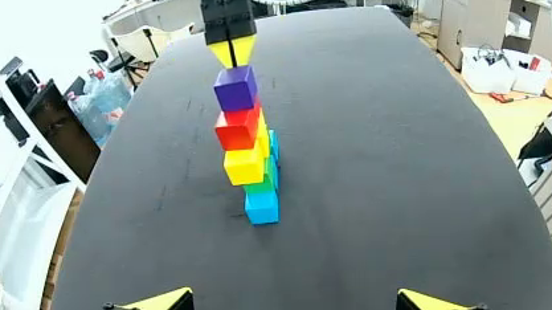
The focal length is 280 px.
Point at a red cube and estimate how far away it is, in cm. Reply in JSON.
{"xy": [237, 125], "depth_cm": 23.5}
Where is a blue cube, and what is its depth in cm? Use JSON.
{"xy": [261, 204], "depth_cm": 28.8}
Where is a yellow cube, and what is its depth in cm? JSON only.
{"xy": [244, 164], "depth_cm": 25.0}
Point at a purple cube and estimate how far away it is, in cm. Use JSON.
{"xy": [234, 86], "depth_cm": 22.7}
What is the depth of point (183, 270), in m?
0.289
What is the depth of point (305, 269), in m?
0.274
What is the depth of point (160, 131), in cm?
44.6
